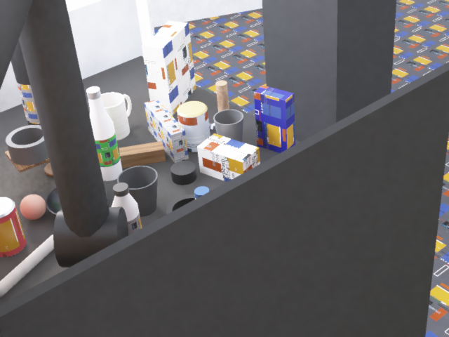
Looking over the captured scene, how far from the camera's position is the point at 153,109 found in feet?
6.026

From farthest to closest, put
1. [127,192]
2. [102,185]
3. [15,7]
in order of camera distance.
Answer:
1. [127,192]
2. [102,185]
3. [15,7]

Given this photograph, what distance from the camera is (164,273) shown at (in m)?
1.067

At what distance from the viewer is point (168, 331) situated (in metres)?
1.127

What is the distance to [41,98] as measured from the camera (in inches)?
44.47

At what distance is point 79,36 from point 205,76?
1933mm

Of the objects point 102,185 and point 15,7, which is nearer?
point 15,7

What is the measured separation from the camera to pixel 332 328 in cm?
145.6

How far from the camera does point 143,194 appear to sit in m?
1.570

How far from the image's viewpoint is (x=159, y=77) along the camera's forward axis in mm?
1909

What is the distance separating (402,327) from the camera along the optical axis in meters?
1.659

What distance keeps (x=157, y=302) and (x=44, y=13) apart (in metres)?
0.454

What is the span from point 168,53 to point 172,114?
170 mm

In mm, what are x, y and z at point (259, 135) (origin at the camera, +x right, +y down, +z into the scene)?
(87, -82, 1787)

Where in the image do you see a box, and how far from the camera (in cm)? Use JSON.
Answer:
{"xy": [226, 157], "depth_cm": 165.4}

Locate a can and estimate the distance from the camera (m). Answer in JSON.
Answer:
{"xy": [194, 123], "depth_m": 1.758}

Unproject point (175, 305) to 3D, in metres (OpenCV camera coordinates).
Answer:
(-0.076, 0.208, 1.112)

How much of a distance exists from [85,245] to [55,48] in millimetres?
368

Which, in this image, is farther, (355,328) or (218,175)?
(218,175)
